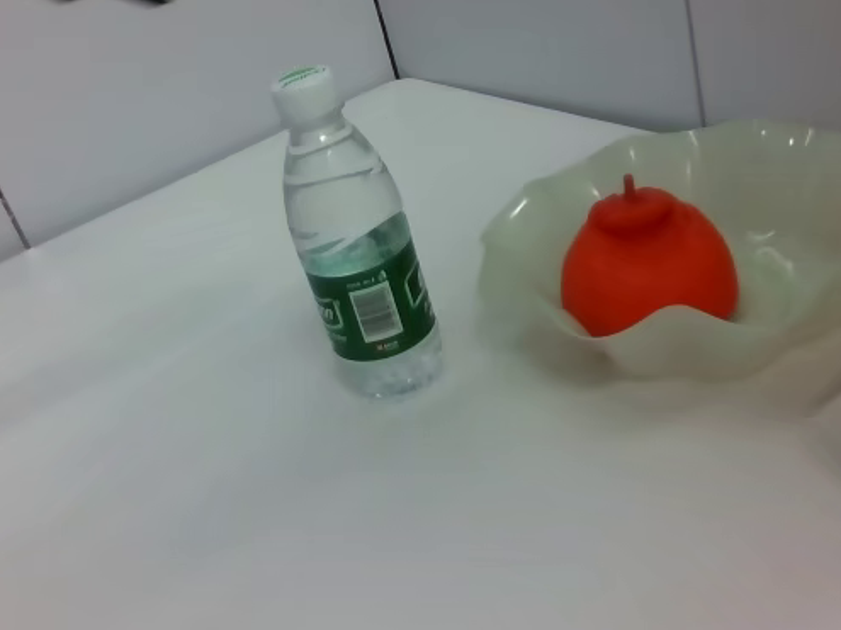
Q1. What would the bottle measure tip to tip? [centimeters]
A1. 17.9 centimeters

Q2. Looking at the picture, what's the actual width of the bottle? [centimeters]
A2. 5.9 centimeters

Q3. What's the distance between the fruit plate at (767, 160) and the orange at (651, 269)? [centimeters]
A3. 12.6 centimeters

